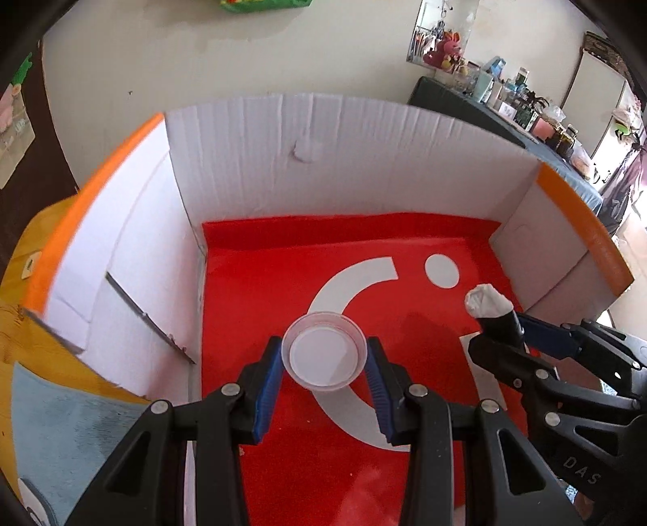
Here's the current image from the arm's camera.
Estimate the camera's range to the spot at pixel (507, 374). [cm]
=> It's about 8.9 centimetres away.
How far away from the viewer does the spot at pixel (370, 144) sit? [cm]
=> It's 13.0 centimetres away.
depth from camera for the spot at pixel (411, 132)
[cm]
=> Roughly 12.5 centimetres.
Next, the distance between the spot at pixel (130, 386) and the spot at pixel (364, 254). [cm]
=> Just about 16.7 centimetres.
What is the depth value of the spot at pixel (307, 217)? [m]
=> The spot at pixel (307, 217) sits about 0.164 metres away.
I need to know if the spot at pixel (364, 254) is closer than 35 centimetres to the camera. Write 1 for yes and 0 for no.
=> 1
